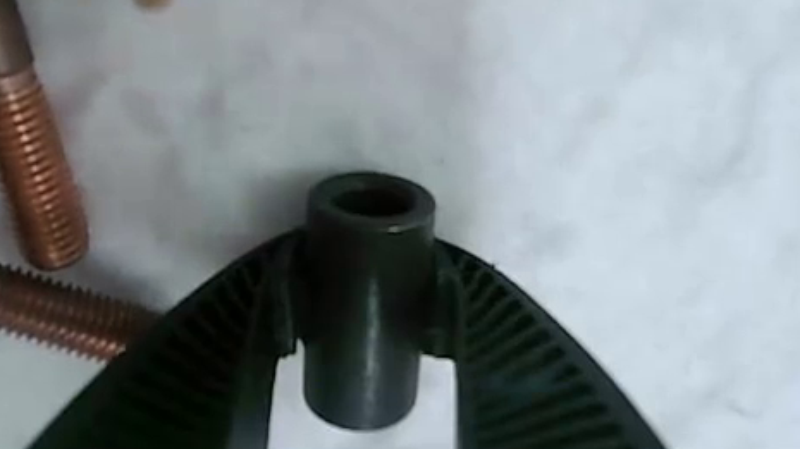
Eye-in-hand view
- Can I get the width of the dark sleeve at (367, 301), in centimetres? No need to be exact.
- 2 cm
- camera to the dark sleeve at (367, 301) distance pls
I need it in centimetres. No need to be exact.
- 11 cm
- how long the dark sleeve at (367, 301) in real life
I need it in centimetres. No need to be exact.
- 4 cm
